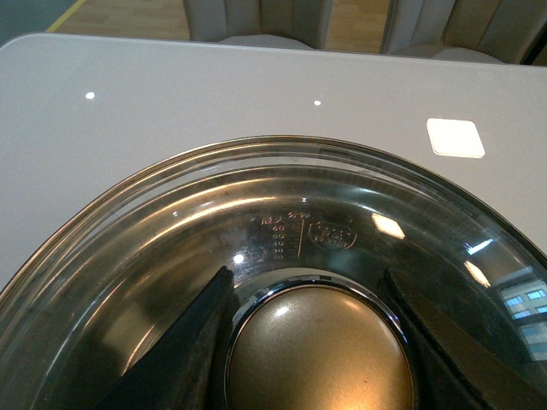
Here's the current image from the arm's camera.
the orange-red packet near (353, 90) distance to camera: No orange-red packet visible
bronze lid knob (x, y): (320, 354)
